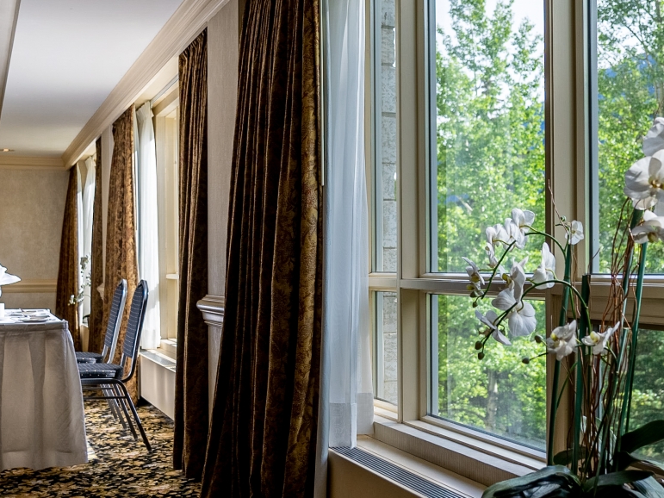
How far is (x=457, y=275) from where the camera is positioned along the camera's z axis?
2650mm

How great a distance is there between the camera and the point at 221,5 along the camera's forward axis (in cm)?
429

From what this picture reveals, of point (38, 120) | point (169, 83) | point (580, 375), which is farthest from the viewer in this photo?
point (38, 120)

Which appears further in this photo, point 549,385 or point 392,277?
point 392,277

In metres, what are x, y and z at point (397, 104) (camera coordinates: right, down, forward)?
(0.25, -0.54, 2.87)

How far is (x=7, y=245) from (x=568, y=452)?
11.1 meters

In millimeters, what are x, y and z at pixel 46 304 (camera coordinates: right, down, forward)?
(-4200, 820, 11606)

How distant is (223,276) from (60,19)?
76.7 inches

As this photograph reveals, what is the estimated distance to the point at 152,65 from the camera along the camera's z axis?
5.77 metres

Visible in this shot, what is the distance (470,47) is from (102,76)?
4461 mm

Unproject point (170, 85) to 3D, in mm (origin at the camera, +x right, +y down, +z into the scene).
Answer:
(-1260, -1274, 6081)

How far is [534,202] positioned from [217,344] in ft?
7.85

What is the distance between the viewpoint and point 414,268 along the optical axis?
9.36ft

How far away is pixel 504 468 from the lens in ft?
7.30

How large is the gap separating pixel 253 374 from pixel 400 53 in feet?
4.81

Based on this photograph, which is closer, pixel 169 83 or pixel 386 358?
pixel 386 358

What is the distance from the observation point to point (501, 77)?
248 cm

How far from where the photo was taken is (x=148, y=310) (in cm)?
672

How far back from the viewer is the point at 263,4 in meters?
3.54

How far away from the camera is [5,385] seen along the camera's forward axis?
444cm

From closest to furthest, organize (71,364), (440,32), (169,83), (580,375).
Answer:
(580,375)
(440,32)
(71,364)
(169,83)

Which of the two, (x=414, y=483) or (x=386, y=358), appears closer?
(x=414, y=483)

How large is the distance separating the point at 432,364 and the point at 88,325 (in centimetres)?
725
